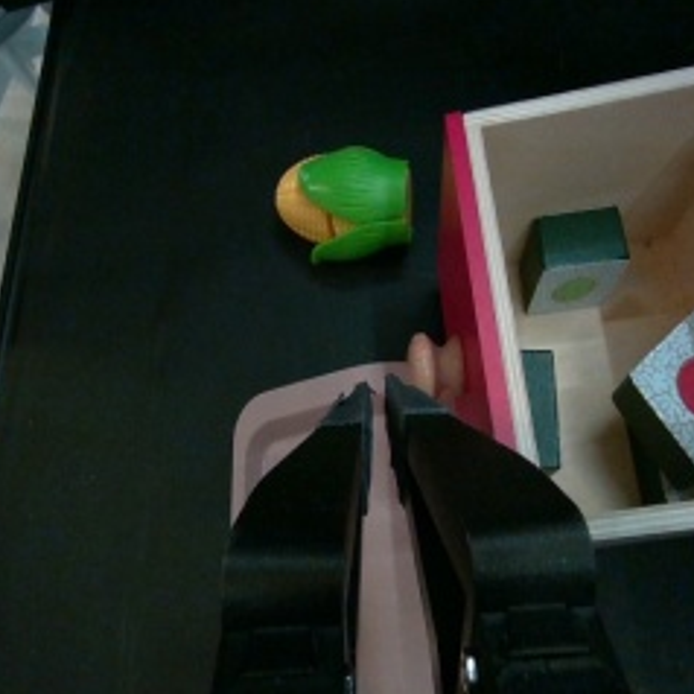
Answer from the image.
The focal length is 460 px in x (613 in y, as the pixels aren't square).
What's the z-distance of the spot at (575, 602) from the camera in inches?
Answer:
2.8 inches
Tell me which of the spot at (613, 126) and the spot at (651, 552) sits nearer to the lens.
Answer:
the spot at (613, 126)
What depth would a depth sensor at the camera report for the spot at (680, 167) in inches?
Answer:
7.0 inches
Which one is farther, camera-wise: the spot at (395, 106) or the spot at (532, 505)?
Answer:
the spot at (395, 106)
What depth would a depth sensor at the camera report for the spot at (100, 322) in inches?
Answer:
10.9 inches
How far do you reckon the spot at (395, 106) is from the spot at (651, 552) in inches?
Answer:
9.0 inches
